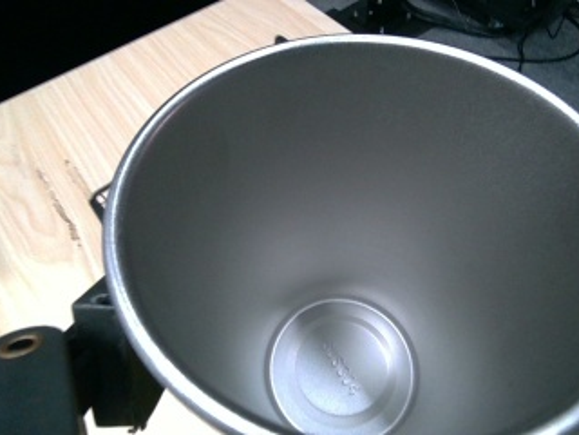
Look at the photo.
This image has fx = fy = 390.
[request] How much distance separates the camera from the spot at pixel (218, 236)?
[reply] Roughly 8.8 centimetres.
[request] Of the two, the spot at pixel (107, 347) and the steel cup located at (380, 236), which is closest to the camera?
[reply] That's the spot at pixel (107, 347).
[request] Find the depth of the spot at pixel (380, 241).
[reply] Approximately 11.8 centimetres.
[request] Give an estimate of the distance between the spot at pixel (380, 241) and the steel cup located at (380, 236).
[reply] 0.3 centimetres
[request] Distance from the spot at pixel (114, 93) to the spot at pixel (107, 347)?
[reply] approx 39.9 centimetres
[request] Find which of the spot at pixel (467, 174) and the spot at pixel (114, 93) lies farther from the camera.
[reply] The spot at pixel (114, 93) is the more distant one.
[request] please estimate depth for the spot at pixel (241, 24)
[reply] Its depth is about 44.8 centimetres.
